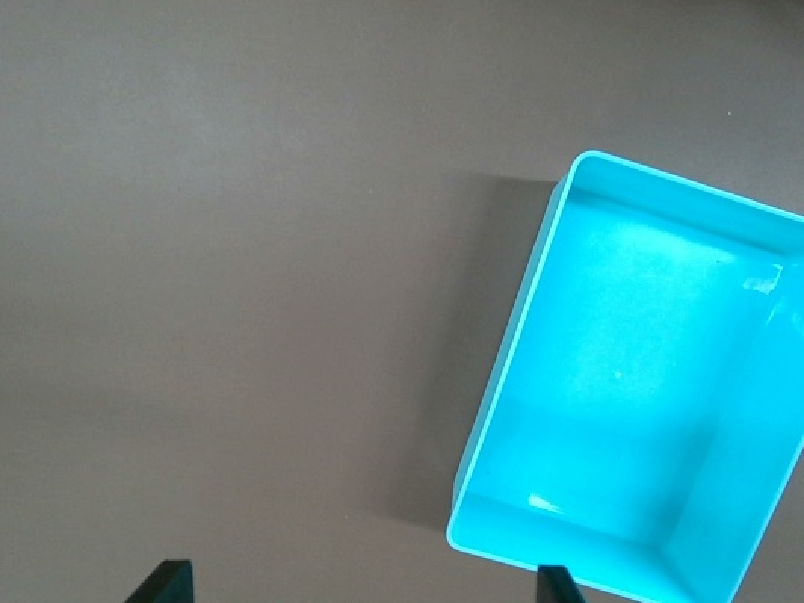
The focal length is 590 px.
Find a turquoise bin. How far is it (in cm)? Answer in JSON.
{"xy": [685, 321], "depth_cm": 52.7}
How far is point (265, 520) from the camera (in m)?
0.577
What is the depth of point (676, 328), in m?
0.528
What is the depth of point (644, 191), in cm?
45.6
